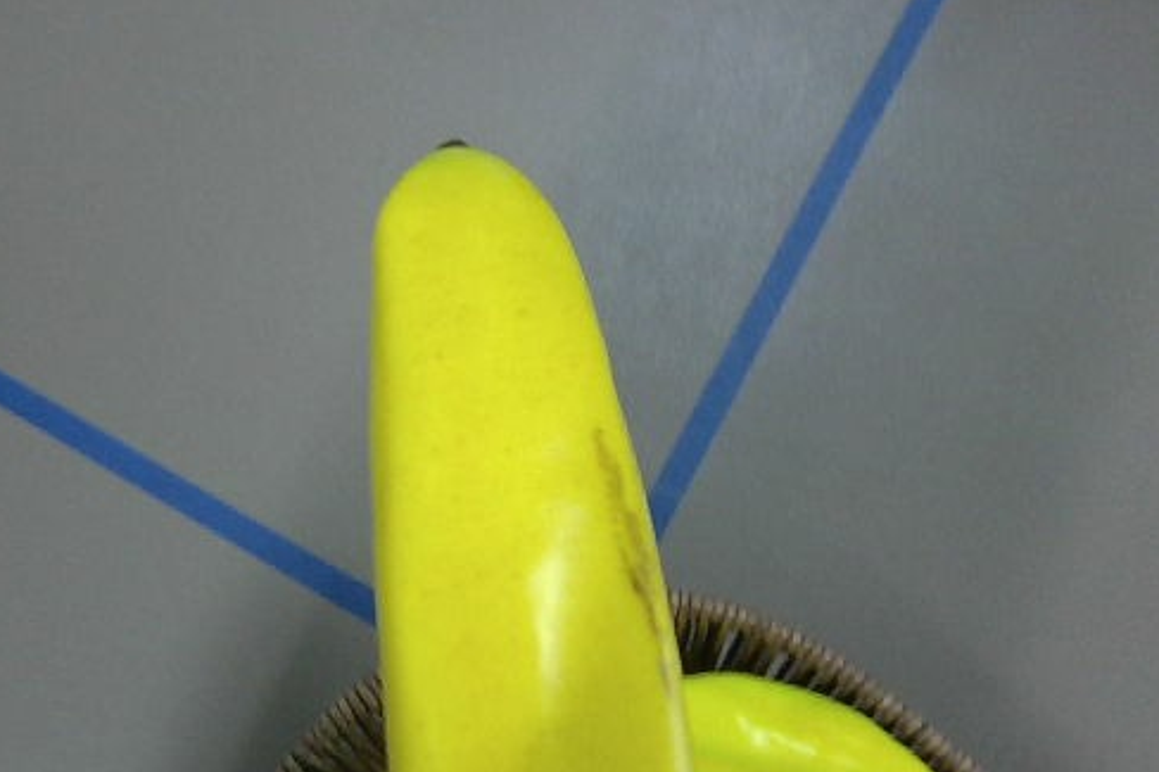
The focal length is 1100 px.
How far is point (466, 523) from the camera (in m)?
0.142
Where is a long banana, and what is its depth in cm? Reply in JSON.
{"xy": [537, 730], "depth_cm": 12.9}
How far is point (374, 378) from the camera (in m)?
0.170
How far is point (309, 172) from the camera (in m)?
0.397
